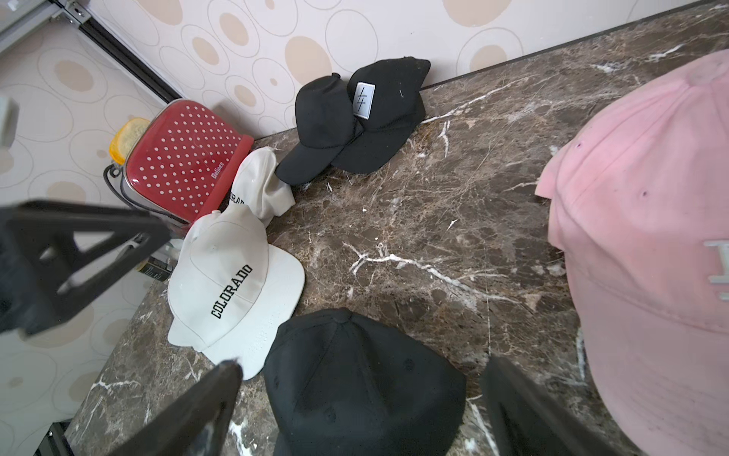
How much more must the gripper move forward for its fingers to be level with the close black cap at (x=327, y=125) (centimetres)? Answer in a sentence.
Projected onto the approach axis, the distance from the fingertips to the close black cap at (x=327, y=125) comes to 39.2 centimeters.
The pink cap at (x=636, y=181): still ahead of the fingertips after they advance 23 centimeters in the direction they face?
No
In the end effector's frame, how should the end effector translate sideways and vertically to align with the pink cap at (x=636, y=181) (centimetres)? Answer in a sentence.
The gripper should go 19.0 centimeters to the right and 3.5 centimeters up.
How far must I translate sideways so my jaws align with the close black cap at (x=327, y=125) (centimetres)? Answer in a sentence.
The off-center distance of the close black cap at (x=327, y=125) from the gripper centerline is 6.4 centimeters to the left.
